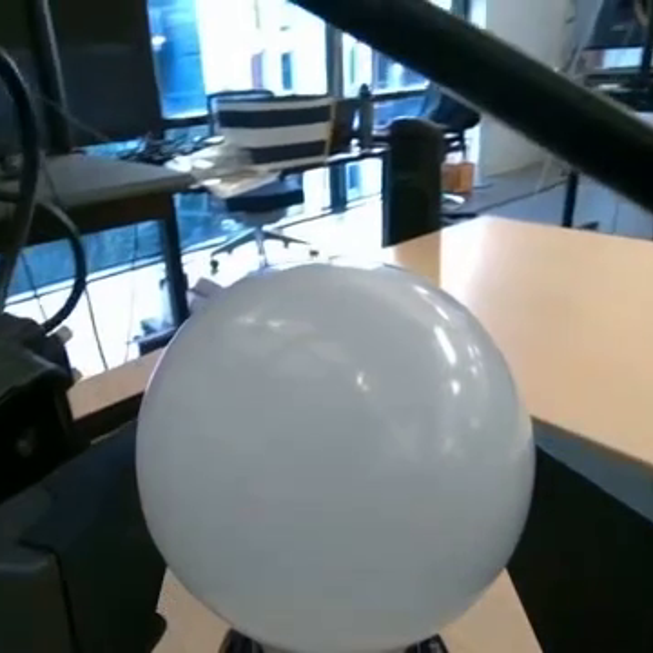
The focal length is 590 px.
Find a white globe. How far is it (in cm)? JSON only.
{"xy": [332, 452], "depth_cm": 6.4}
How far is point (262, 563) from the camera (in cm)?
6.6
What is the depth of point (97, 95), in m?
2.704
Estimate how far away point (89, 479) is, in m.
0.074
